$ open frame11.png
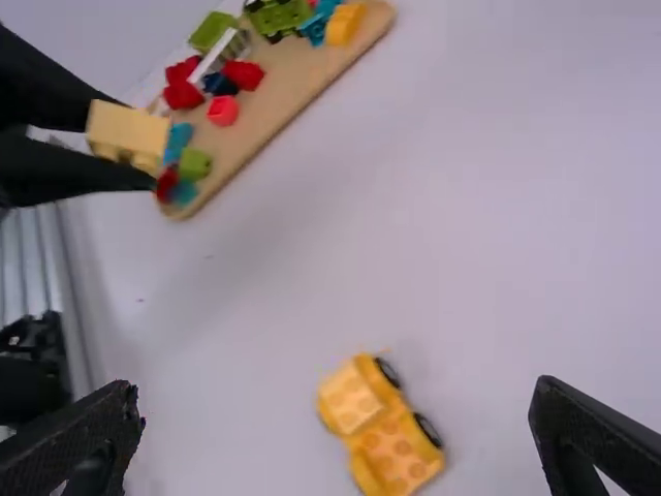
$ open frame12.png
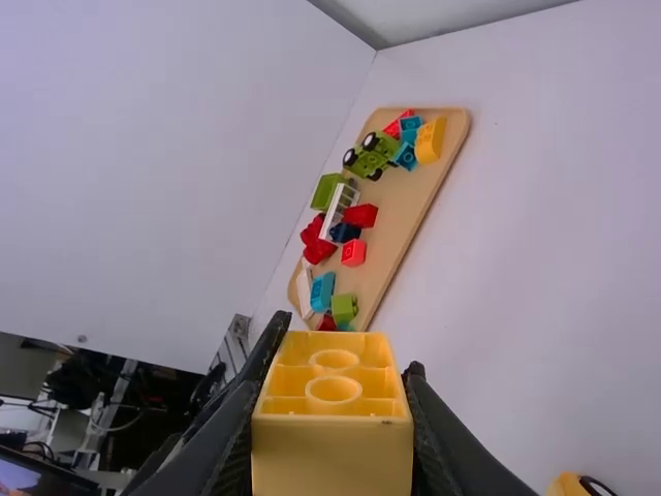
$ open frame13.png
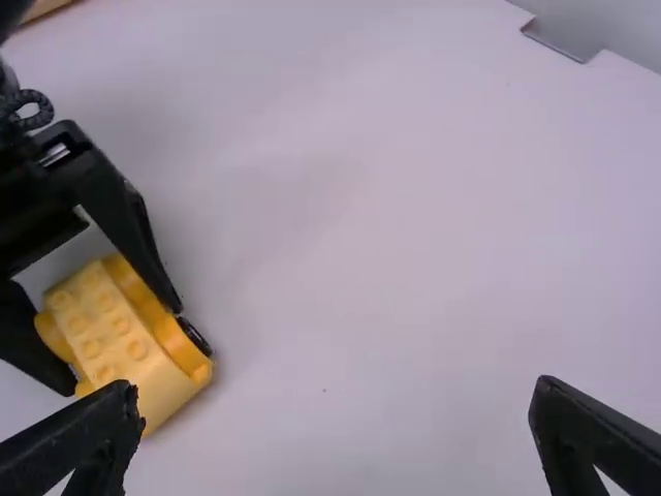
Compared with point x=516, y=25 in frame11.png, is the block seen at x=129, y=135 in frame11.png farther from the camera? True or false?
false
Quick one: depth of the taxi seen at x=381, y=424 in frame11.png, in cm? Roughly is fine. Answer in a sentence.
The estimated depth of the taxi seen at x=381, y=424 in frame11.png from the camera is 28 cm.
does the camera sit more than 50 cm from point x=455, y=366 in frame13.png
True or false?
false
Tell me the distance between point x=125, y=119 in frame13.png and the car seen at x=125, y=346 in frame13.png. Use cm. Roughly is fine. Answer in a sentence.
The vector from point x=125, y=119 in frame13.png to the car seen at x=125, y=346 in frame13.png has a length of 20 cm.
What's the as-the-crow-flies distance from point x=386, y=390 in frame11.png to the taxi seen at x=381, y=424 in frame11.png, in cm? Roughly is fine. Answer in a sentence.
From point x=386, y=390 in frame11.png to the taxi seen at x=381, y=424 in frame11.png it is 2 cm.
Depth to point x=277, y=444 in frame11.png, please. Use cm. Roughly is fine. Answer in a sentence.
From where the picture was taken, point x=277, y=444 in frame11.png is about 33 cm away.
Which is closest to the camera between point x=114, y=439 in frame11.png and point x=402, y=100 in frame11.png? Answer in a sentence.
Comparing point x=114, y=439 in frame11.png with point x=402, y=100 in frame11.png, the nearer to the camera is point x=114, y=439 in frame11.png.
